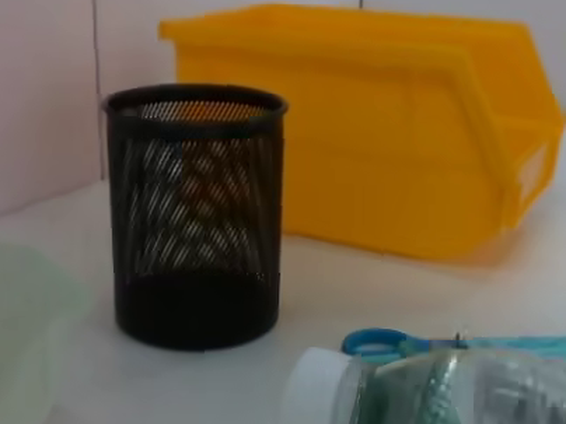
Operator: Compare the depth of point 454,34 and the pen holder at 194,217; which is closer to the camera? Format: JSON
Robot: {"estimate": "pen holder at 194,217"}
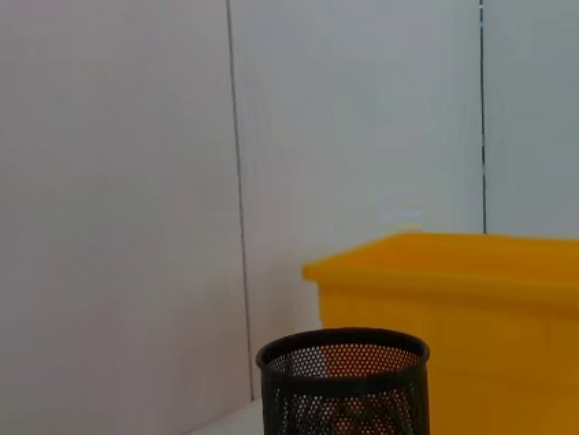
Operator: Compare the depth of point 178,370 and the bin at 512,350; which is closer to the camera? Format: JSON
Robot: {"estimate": "bin at 512,350"}
